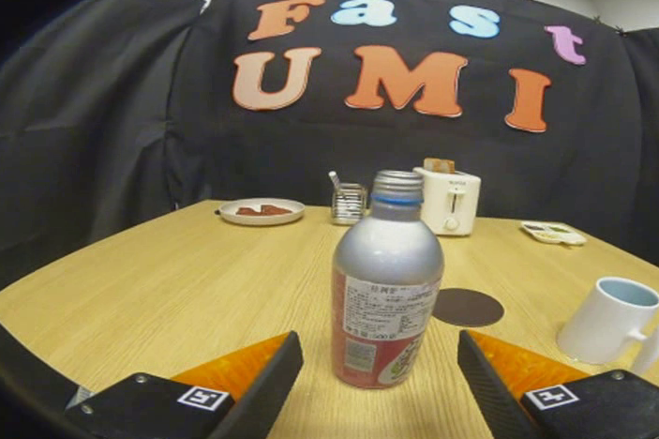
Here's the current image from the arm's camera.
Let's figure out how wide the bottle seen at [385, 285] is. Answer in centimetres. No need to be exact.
Maybe 6 centimetres.

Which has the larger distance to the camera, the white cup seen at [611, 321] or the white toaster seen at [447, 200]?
The white toaster sits farther back.

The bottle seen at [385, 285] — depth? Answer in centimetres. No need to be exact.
It's 15 centimetres away.

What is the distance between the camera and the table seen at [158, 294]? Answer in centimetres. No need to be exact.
Looks like 29 centimetres.

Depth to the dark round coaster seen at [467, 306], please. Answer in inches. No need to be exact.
Roughly 13 inches.

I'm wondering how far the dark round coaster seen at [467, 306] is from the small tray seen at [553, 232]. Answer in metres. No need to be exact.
Around 0.47 metres, point to point.

